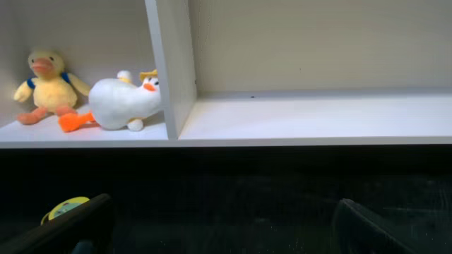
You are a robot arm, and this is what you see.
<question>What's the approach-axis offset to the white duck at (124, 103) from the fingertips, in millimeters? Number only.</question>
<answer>224</answer>
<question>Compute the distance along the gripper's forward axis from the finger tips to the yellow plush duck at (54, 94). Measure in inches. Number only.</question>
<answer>11.9</answer>
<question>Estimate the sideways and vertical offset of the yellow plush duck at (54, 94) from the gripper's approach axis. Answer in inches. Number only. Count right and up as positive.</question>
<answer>(-11.9, -2.5)</answer>
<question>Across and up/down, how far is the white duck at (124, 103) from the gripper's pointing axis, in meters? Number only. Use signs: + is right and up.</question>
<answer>(-0.144, -0.047)</answer>
